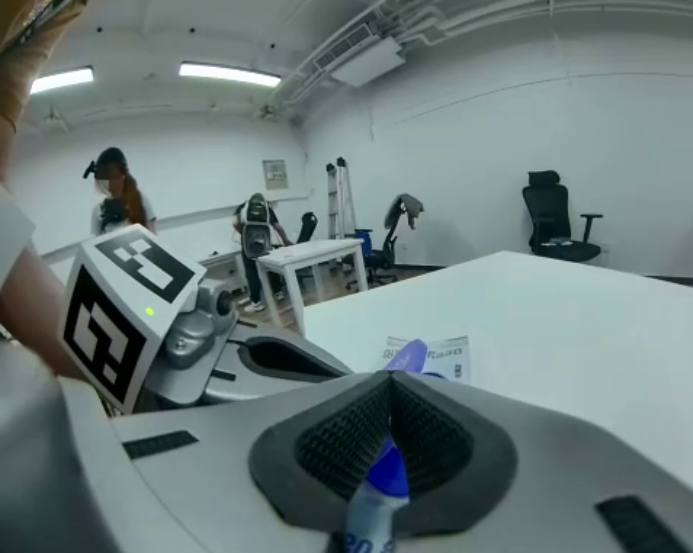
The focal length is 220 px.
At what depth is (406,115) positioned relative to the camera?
235.8 cm

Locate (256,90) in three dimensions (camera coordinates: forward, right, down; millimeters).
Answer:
(2688, -1510, -2767)

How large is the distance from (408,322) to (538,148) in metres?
2.480

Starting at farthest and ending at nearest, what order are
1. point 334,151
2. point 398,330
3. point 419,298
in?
point 334,151
point 419,298
point 398,330

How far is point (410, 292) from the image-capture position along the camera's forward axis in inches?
17.56

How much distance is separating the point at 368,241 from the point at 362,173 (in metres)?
1.460

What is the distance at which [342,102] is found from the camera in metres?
3.007

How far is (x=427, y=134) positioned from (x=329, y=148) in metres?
1.880

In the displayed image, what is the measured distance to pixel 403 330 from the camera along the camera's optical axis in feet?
1.054

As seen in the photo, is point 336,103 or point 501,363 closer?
point 501,363

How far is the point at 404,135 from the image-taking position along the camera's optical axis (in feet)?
8.138

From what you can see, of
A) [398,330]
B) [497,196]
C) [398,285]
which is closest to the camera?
[398,330]

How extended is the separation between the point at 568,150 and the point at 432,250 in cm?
198.0

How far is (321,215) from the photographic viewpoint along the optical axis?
13.658 ft

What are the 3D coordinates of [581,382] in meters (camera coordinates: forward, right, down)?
(0.128, 0.222, 0.112)

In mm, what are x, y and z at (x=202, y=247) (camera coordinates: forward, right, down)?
(3177, -2220, -412)

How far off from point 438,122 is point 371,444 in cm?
297.8

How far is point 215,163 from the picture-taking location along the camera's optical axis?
3.101 m

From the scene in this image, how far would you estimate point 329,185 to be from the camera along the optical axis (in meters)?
3.547

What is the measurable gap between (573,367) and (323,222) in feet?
13.951

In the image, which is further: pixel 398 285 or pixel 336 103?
pixel 336 103

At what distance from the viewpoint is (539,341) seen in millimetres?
204

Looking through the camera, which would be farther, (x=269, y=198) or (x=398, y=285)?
(x=269, y=198)
